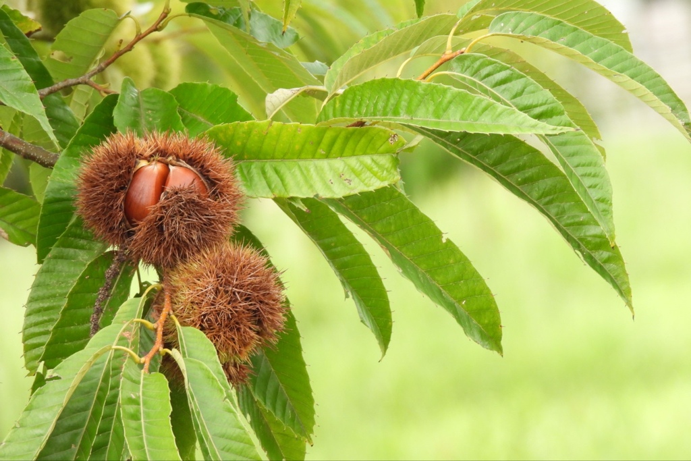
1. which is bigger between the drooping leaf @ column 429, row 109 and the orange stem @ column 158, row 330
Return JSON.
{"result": "drooping leaf"}
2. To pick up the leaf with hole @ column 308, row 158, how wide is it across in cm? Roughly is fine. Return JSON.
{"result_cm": 3}
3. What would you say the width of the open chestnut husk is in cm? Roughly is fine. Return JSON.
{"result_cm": 8}
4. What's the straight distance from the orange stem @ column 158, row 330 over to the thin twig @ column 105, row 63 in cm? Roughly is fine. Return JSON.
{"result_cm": 25}
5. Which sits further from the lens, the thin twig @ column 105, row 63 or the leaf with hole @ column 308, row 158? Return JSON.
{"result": "thin twig"}
